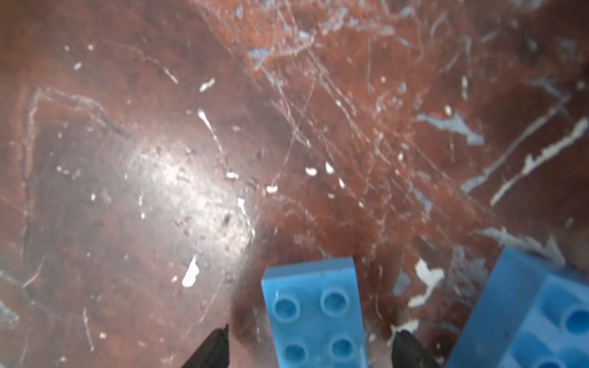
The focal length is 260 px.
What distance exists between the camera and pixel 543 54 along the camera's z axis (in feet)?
0.243

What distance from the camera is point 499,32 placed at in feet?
0.244

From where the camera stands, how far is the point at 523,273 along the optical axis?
75 mm

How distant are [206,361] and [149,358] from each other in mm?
52

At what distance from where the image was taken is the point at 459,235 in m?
0.086

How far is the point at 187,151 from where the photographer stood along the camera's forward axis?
0.092 meters

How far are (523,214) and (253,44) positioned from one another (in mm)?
101

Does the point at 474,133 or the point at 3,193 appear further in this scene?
the point at 3,193

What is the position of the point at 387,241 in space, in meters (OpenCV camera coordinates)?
(0.033, 0.019, 0.090)

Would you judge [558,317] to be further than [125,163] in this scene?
No

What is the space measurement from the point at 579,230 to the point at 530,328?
0.037 metres

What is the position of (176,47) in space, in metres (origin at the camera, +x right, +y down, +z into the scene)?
(-0.037, -0.040, 0.086)

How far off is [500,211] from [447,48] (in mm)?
52

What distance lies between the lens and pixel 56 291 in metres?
0.109

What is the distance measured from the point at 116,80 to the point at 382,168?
9.2cm

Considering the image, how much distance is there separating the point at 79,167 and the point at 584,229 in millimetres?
174

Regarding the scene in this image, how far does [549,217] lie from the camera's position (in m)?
0.082

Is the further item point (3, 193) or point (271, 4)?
point (3, 193)

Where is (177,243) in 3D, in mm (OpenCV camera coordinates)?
(-43, 21, 99)

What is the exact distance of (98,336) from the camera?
111 millimetres

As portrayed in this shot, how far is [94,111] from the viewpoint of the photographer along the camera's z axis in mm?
93
